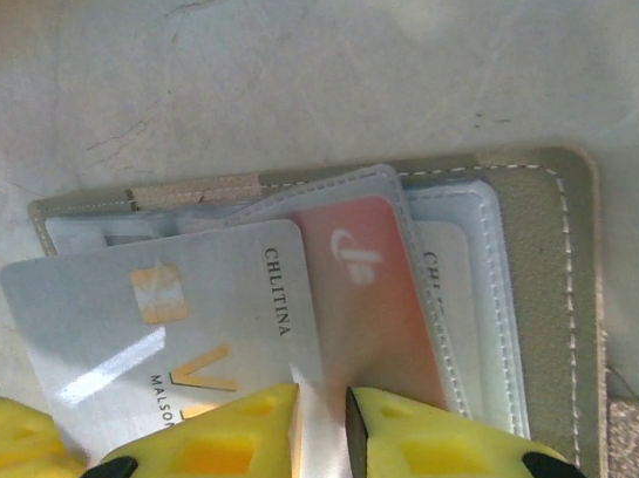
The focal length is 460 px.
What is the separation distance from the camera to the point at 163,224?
110 millimetres

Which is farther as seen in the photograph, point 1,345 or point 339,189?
point 1,345

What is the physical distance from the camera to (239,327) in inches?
3.67

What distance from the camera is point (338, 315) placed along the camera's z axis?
0.084 meters

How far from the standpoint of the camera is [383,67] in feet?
0.237

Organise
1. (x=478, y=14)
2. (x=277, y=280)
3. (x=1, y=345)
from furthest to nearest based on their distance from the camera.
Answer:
(x=1, y=345) → (x=277, y=280) → (x=478, y=14)

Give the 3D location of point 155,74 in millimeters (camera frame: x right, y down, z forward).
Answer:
(-37, -37, 103)

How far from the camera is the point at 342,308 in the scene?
83 millimetres

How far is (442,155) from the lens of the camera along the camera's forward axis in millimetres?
72

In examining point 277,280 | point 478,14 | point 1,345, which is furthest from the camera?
point 1,345

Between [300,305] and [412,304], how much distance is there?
21mm

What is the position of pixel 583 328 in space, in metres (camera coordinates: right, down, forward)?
(0.039, 0.013, 0.068)

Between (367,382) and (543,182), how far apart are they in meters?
0.047

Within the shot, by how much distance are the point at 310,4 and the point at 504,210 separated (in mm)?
46

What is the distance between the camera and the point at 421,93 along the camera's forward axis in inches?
2.77

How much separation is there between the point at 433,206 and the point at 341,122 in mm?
22

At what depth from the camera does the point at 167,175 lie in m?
0.113

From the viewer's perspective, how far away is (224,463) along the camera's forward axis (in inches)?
2.81

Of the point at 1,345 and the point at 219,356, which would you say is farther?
the point at 1,345

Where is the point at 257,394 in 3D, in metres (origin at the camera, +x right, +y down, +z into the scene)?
(-0.011, 0.028, 0.084)

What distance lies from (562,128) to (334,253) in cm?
4.0

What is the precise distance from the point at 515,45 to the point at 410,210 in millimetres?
27
